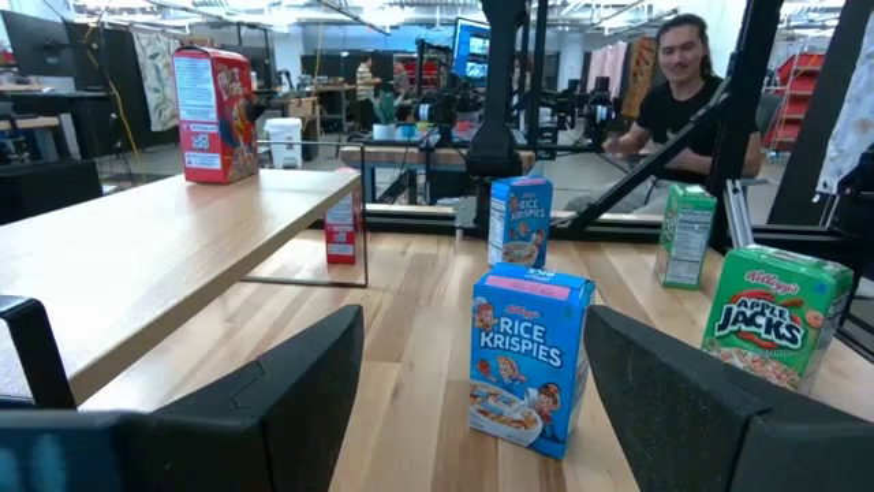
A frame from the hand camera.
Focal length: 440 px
For the blue box at (529, 361) to end up at the red box at (210, 70), does it shift right or left?
(a) left
(b) right
-> a
Does the red box at (210, 70) have a width below 0.2 meters?
(a) Yes
(b) No
-> a
left or right: which way should the green cereal box at (784, 289) move to be centred horizontally in the shot?
(a) left
(b) right
-> a
Moving the red box at (210, 70) toward the green cereal box at (784, 289): up or down, as seen in the picture?
(a) up
(b) down
-> b
To get the red box at (210, 70) onto the blue box at (529, 361), is the required image direction down or up?
(a) down
(b) up
-> a
